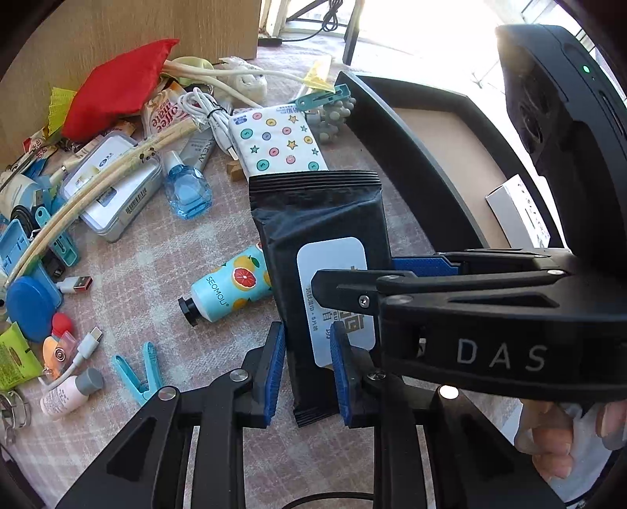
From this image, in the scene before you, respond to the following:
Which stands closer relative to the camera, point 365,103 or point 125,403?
point 125,403

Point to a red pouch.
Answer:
(117,86)

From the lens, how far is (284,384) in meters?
0.143

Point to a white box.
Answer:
(517, 219)

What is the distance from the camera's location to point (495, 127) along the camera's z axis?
27.5cm

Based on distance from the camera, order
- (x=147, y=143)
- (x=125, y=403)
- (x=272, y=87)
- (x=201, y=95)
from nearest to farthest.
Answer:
(x=125, y=403), (x=147, y=143), (x=201, y=95), (x=272, y=87)

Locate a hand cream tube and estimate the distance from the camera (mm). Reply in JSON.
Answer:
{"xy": [231, 285], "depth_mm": 133}

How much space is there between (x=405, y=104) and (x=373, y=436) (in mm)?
408

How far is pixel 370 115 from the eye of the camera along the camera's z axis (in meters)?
0.190

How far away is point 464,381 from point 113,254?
20.9 cm

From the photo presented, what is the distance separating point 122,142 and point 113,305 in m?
0.129

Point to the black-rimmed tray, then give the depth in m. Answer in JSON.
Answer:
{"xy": [412, 165], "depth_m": 0.180}

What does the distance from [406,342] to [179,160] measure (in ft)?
0.622

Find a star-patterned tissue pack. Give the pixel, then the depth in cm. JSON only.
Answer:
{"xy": [278, 141], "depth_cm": 15.8}

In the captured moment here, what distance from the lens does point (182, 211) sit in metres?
0.149

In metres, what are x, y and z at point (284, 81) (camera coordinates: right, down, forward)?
(-0.031, -0.231, 0.235)

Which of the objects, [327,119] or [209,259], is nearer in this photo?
[209,259]

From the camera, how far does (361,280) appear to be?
0.311ft

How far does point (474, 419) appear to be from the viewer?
4.9cm

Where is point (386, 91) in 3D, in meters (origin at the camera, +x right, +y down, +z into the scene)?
(0.102, -0.232, 0.248)

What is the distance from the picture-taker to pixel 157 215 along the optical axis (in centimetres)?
15.2

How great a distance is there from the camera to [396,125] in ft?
0.569

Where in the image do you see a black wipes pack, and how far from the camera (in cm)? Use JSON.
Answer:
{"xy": [321, 219], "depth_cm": 11.9}
